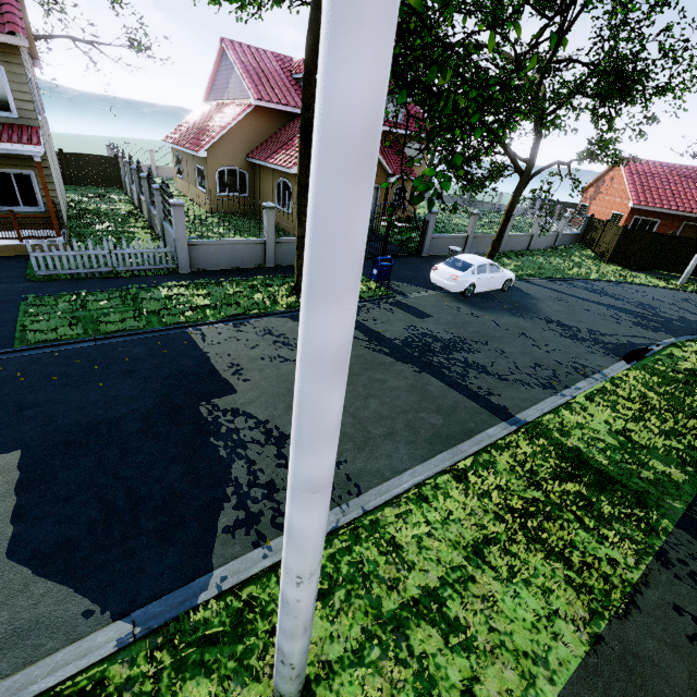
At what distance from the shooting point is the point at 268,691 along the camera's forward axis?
11.4 feet

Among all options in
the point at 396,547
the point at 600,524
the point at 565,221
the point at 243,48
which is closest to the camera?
the point at 396,547

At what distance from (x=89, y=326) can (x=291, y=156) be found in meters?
13.7

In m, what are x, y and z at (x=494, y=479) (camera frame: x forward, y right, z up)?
(6.28, 2.64, -2.36)

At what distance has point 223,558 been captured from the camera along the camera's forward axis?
4590mm

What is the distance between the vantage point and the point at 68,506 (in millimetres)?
4891

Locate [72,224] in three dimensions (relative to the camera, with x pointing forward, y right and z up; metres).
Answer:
(15.55, -12.32, 5.51)

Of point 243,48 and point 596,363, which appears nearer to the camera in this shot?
point 596,363

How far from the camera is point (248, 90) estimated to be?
797 inches

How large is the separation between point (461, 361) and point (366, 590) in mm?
6885

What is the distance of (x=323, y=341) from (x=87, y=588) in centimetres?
489

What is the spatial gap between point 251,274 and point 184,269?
235cm

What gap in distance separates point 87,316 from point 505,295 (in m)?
15.6

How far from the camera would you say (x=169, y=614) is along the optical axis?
155 inches

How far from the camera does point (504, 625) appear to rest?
4.20m

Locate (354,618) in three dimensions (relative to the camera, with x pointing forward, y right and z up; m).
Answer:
(4.12, 0.07, -3.19)

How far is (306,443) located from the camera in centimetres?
171

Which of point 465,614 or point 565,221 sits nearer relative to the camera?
point 465,614

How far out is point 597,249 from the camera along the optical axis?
26406mm

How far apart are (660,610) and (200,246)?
573 inches

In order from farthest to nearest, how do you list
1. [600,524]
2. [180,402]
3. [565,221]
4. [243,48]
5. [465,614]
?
[565,221] > [243,48] > [180,402] > [600,524] > [465,614]

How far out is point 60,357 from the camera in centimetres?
780

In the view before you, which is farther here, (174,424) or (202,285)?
(202,285)
